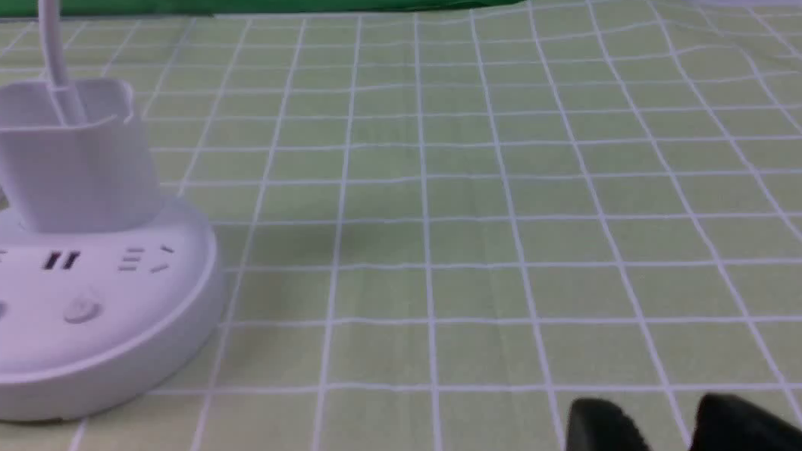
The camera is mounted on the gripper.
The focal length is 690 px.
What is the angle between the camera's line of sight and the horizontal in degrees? 38
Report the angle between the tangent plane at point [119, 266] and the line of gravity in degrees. 89
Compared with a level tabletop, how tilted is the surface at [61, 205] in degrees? 90
